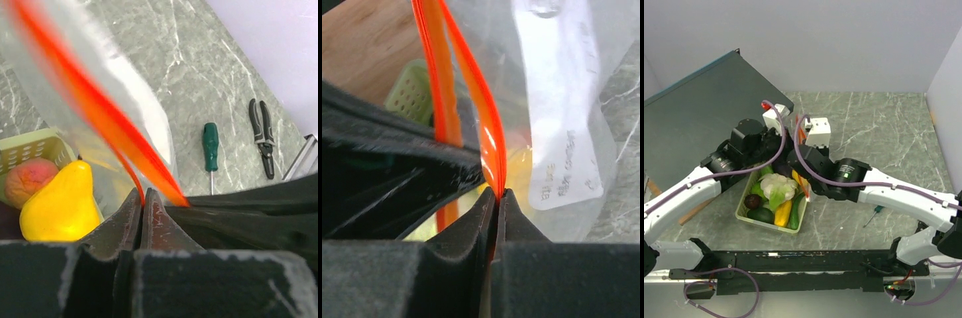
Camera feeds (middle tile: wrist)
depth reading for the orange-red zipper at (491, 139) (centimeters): 12.6
